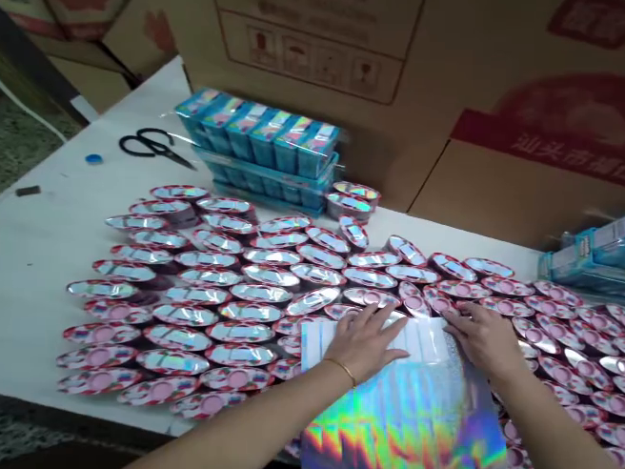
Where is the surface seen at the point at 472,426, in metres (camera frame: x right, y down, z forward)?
(0.207, 0.331, 0.323)

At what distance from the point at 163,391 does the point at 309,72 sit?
22.56 inches

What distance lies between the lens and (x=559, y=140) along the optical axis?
36.8 centimetres

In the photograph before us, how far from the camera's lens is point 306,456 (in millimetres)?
324

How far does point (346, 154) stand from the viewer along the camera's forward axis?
0.536 meters

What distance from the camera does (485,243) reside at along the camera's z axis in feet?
1.897

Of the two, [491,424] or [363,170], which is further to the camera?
[363,170]

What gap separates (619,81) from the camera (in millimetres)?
292

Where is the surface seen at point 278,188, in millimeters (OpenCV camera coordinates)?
(-52, -104, 567)

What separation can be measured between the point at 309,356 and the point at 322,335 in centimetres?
4.0

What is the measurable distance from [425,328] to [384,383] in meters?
0.117

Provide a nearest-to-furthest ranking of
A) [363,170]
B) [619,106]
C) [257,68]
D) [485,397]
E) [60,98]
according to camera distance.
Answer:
1. [619,106]
2. [485,397]
3. [257,68]
4. [363,170]
5. [60,98]

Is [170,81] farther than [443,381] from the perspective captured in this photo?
Yes

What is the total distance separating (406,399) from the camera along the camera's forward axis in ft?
1.152

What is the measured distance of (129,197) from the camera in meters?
0.649

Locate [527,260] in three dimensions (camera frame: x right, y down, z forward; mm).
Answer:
(441, 67, 550)

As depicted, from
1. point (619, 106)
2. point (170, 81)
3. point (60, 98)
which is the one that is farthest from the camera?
point (170, 81)

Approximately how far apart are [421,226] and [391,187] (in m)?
0.126

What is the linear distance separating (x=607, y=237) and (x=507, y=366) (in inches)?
12.47

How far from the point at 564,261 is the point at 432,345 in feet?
1.065

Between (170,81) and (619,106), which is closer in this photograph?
(619,106)

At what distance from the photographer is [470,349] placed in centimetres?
34.8

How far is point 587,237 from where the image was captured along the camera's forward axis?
0.430 metres
